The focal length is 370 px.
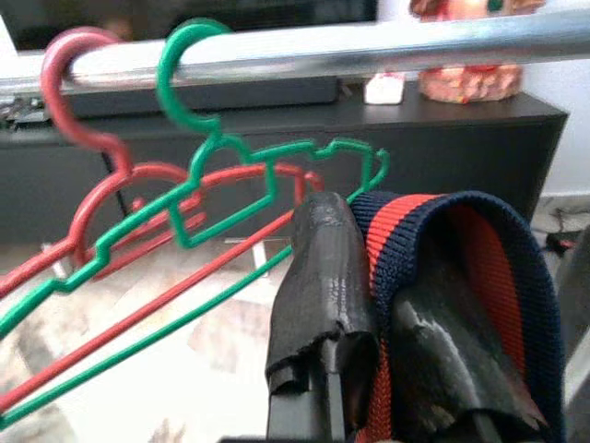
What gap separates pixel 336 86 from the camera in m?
0.99

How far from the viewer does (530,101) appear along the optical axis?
0.91m

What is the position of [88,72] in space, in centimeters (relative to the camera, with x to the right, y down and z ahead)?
(-9.6, -6.5, 17.3)

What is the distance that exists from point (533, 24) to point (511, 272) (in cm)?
19.3

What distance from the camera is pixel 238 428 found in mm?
831

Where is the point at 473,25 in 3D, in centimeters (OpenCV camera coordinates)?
(9.8, -10.3, 20.6)

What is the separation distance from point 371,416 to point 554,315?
4.0 centimetres

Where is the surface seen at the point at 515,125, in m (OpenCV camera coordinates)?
(0.503, -0.197, 0.850)

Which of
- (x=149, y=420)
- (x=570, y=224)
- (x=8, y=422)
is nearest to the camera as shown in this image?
(x=8, y=422)

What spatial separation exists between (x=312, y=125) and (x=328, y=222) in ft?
2.75

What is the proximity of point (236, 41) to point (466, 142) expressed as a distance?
82.1 centimetres

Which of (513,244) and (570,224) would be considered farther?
(570,224)

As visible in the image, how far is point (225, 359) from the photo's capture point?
38.65 inches

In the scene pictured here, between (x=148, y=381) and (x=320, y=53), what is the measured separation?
3.221 ft

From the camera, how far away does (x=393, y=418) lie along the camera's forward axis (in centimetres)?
6.3

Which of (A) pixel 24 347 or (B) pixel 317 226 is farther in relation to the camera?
(A) pixel 24 347

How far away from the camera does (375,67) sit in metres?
0.21

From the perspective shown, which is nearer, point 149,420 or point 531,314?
point 531,314

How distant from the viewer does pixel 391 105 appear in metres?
0.97

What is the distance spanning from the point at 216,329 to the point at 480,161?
831 millimetres

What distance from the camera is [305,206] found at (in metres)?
0.08

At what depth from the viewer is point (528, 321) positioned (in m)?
0.07

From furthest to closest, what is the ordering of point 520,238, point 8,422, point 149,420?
point 149,420, point 8,422, point 520,238
